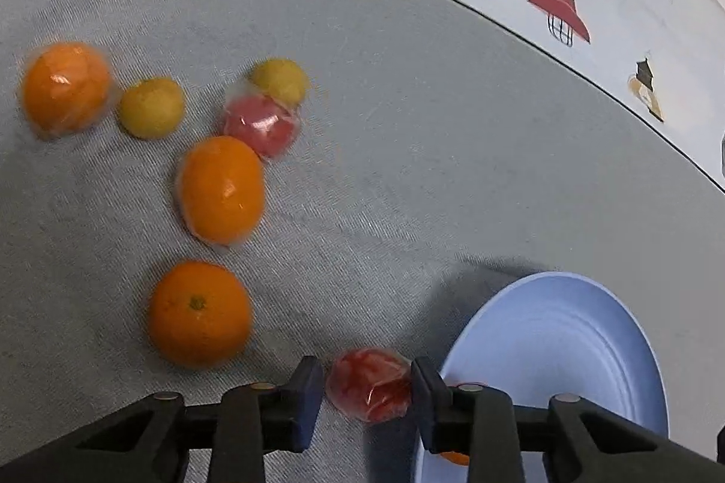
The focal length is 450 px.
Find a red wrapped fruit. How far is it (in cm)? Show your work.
Position in the image: (371, 387)
Opposite edges: (368, 348), (368, 423)
Span in pixels = 423 - 348 = 75 px
Actual span: about 2.6 cm
Depth = focal length * actual span / span in pixels = 450 * 2.6 / 75 = 15.6 cm
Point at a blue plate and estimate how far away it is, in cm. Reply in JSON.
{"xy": [563, 333], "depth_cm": 23.5}
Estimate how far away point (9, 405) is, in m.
0.117
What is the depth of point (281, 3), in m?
0.222
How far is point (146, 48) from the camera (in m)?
0.179
